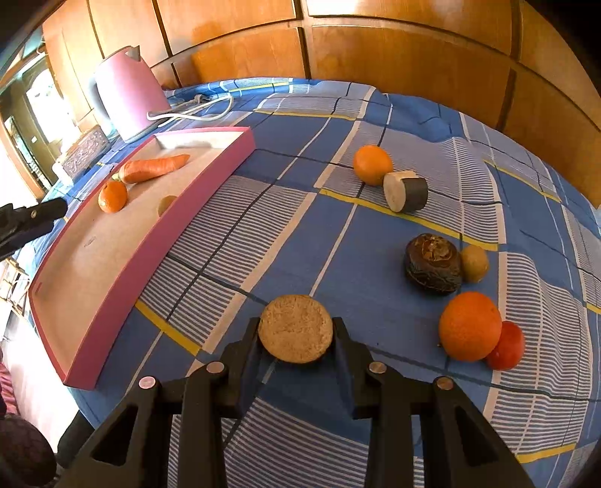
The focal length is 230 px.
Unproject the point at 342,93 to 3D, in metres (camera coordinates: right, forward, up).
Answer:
(0.076, 0.298, 0.274)

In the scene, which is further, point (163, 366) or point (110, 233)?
point (110, 233)

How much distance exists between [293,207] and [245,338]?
0.117m

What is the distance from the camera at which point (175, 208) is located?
0.521 feet

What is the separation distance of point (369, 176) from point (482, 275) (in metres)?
0.118

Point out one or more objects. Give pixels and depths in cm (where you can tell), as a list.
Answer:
- dark brown fruit [432, 267]: 11.7 cm
- red fruit [509, 347]

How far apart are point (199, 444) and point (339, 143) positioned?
27.1 centimetres

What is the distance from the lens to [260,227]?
0.565 ft

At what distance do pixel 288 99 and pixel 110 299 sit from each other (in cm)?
36.3

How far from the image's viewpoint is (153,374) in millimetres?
114

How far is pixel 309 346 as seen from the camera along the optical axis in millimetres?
100

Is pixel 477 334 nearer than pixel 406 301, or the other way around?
pixel 477 334

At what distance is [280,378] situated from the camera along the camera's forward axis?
11.0 cm

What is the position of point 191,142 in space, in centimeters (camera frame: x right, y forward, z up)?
(-14.1, 26.1, 16.2)

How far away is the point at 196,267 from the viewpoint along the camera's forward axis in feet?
0.515

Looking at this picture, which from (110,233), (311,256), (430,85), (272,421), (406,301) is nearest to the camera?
(272,421)

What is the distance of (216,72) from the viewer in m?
0.385

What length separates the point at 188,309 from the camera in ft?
0.452
